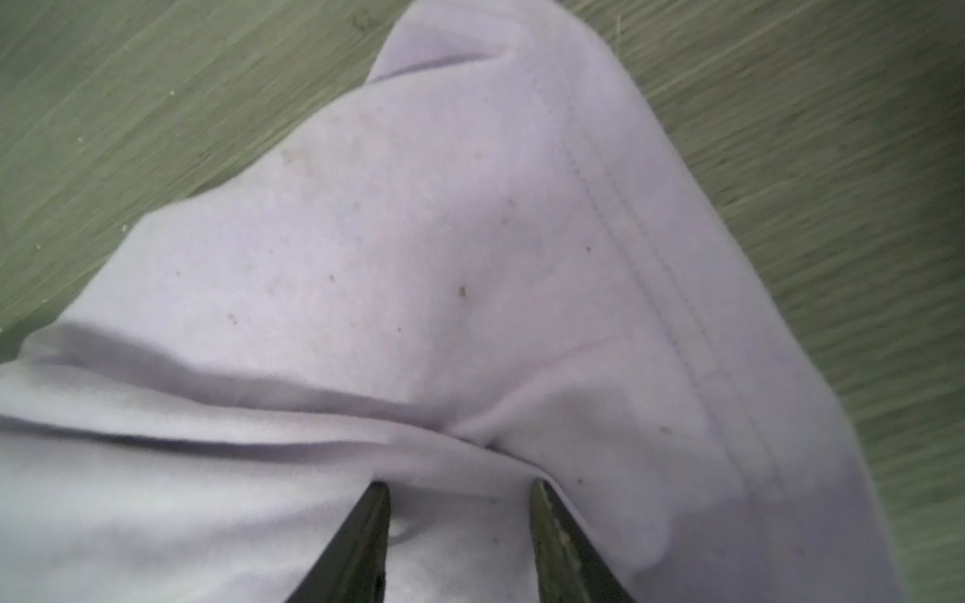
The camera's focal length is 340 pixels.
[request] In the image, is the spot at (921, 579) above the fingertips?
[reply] No.
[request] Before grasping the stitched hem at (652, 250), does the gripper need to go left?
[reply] no
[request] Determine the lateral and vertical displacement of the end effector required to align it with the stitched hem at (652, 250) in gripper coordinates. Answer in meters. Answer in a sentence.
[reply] In the gripper frame, pointing the fingers straight at the stitched hem at (652, 250) calls for a shift of 0.051 metres right and 0.059 metres up.
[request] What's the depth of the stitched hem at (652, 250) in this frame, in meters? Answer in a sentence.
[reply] Along the camera's viewing axis, the stitched hem at (652, 250) is 0.088 metres out.
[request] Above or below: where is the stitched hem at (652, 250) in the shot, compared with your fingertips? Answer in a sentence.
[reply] The stitched hem at (652, 250) appears above the fingertips in the shot.
